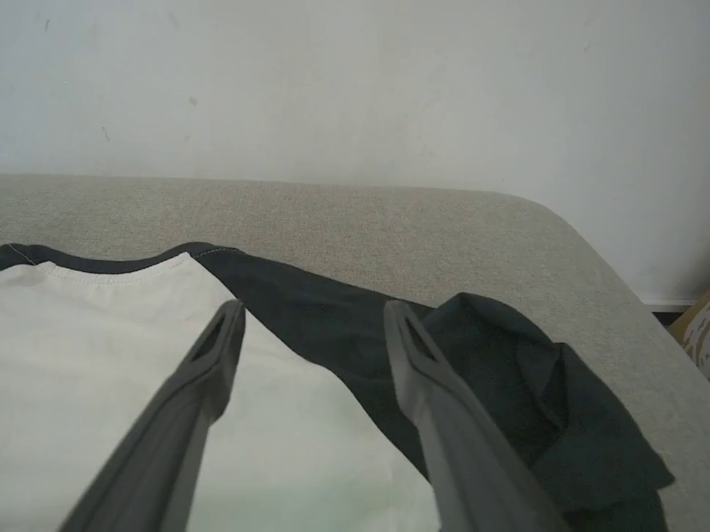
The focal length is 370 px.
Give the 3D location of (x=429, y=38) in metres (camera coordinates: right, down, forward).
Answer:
(0.079, -0.245, 0.401)

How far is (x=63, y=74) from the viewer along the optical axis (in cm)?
38.9

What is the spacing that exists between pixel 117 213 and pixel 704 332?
0.933 meters

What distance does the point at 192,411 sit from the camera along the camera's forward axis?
0.071 m

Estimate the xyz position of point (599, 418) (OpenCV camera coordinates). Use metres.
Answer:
(0.127, 0.080, 0.202)

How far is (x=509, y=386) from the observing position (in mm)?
214

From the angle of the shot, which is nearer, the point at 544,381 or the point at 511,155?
the point at 544,381

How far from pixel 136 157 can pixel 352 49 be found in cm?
31.4

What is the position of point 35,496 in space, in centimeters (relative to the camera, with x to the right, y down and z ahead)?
(-13.7, 10.0, 13.9)

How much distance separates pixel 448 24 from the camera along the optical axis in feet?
1.290

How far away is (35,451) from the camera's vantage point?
15.1 centimetres

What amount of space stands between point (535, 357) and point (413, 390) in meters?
0.165

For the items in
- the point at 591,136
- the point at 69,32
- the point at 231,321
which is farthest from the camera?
the point at 591,136

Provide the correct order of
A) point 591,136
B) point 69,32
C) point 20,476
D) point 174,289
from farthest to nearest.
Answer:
1. point 591,136
2. point 69,32
3. point 174,289
4. point 20,476

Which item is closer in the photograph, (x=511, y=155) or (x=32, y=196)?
(x=32, y=196)

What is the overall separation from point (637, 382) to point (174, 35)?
0.515 meters

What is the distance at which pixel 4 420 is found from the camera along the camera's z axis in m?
0.157

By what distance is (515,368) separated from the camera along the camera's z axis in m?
0.223

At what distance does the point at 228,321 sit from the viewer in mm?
94

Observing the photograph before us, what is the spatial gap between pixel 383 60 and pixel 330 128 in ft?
0.322

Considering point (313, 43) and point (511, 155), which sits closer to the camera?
point (313, 43)

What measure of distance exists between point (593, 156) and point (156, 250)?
55.0 cm

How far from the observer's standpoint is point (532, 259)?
0.337m
